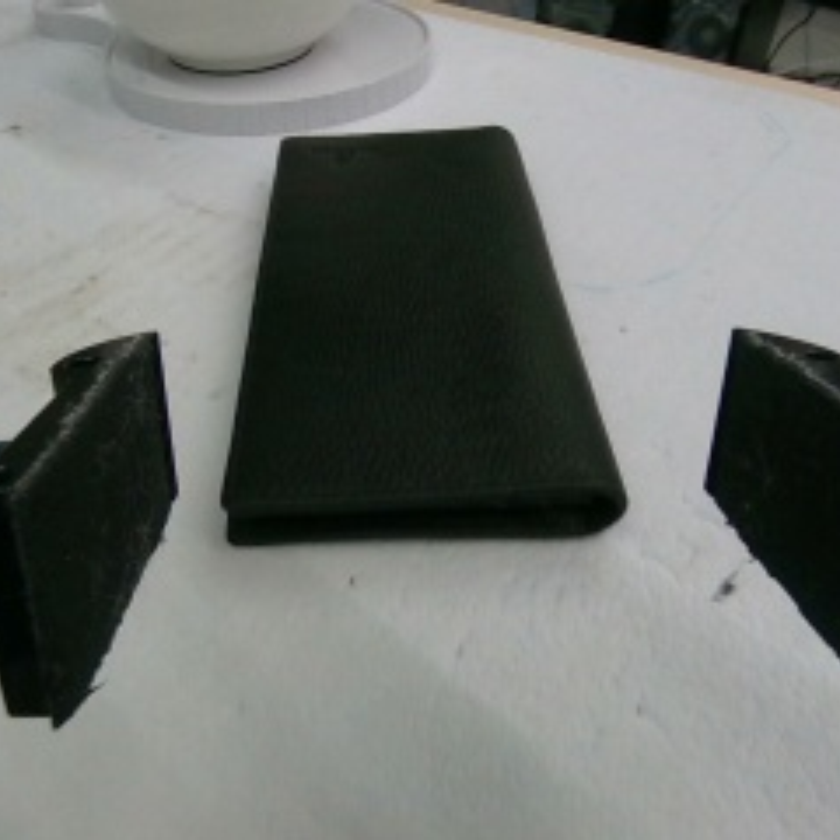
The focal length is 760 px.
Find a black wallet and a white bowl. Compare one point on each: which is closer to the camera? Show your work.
Black wallet: at (421, 425), depth ≈ 18.7 cm
White bowl: at (225, 36), depth ≈ 33.6 cm
Depths: 18.7 < 33.6
Closer: black wallet
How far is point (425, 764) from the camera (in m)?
0.146
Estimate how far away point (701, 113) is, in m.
0.345
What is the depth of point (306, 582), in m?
0.175
